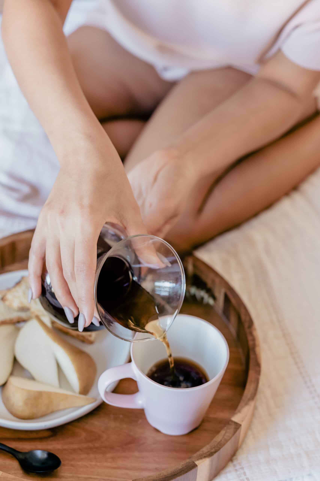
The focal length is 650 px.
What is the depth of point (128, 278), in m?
0.628
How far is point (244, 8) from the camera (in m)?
0.824
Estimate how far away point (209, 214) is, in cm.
89.2
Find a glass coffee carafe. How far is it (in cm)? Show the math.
Pixel: (129, 285)
Endpoints: (48, 312), (182, 266)
Span in the image = √((182 − 48)² + (312 − 266)²) = 142 px
Physical span ≈ 13.3 cm
Distance from the camera = focal length × physical span ÷ span in the image = 650 × 13.3 ÷ 142 = 60.9 cm
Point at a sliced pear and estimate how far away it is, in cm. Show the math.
Pixel: (38, 398)
Endpoints: (2, 395), (93, 401)
Span in the image = √((93 − 2)² + (401 − 395)²) = 91 px
Physical span ≈ 8.5 cm
Distance from the camera = focal length × physical span ÷ span in the image = 650 × 8.5 ÷ 91 = 60.7 cm
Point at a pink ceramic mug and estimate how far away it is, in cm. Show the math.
Pixel: (165, 398)
Endpoints: (129, 407), (221, 334)
Span in the image = √((221 − 129)² + (407 − 334)²) = 117 px
Physical span ≈ 10.9 cm
Distance from the camera = focal length × physical span ÷ span in the image = 650 × 10.9 ÷ 117 = 60.6 cm
